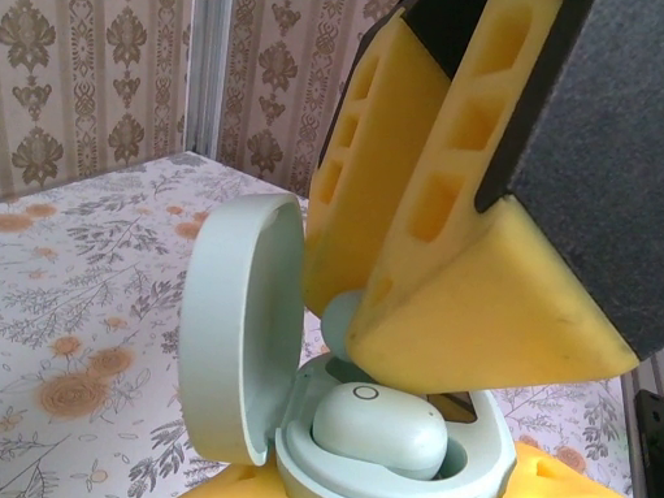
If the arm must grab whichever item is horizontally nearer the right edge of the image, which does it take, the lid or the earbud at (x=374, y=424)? the earbud
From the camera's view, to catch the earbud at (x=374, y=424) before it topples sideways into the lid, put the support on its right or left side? left
